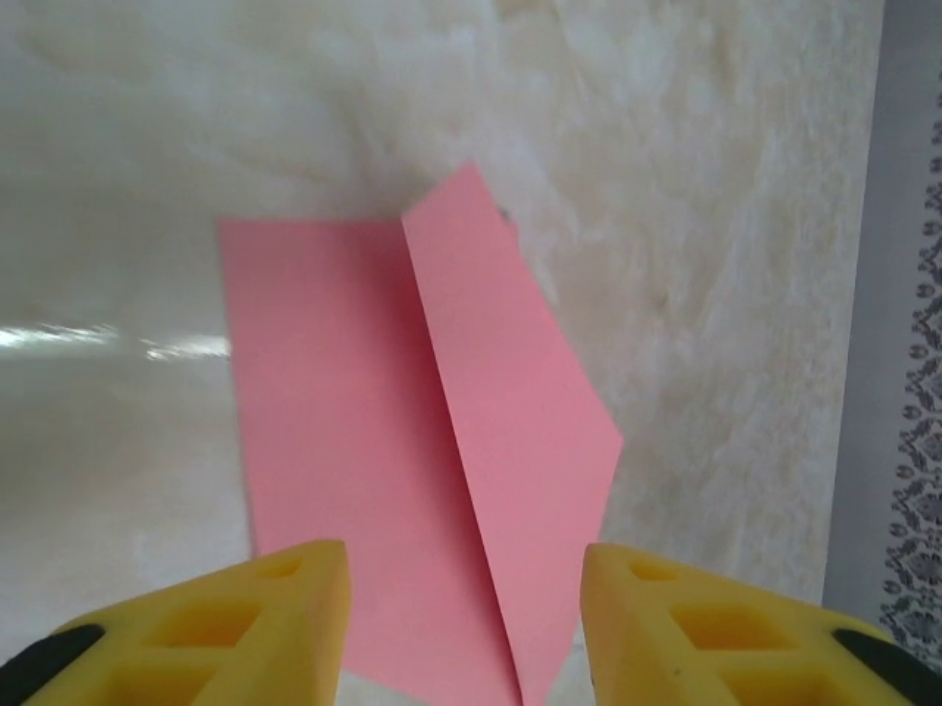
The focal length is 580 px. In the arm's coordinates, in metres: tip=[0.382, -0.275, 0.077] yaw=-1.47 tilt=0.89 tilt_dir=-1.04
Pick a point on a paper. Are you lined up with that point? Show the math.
Paper: at (427, 441)
Going straight down, the gripper lands at: (270, 482)
Gap right in the image ≈ 0.048 m
Gap up in the image ≈ 0.001 m
Image right, in the arm's axes = (cos(yaw), sin(yaw)) = (cos(-1.47), sin(-1.47)) = (0.101, -0.995)
Image up, in the arm's axes = (-sin(yaw), cos(yaw)) = (0.995, 0.101)
Move = gap right × image right + gap up × image up = 0.048 × (0.101, -0.995) + 0.001 × (0.995, 0.101) = (0.006, -0.048) m
Goal = tip + move = (0.382, -0.275) + (0.006, -0.048) = (0.388, -0.323) m
Distance to move = √(0.006² + (-0.048)²) = 0.048 m
Lined up (within 0.02 m)? 0.048 ≥ 0.02, so no
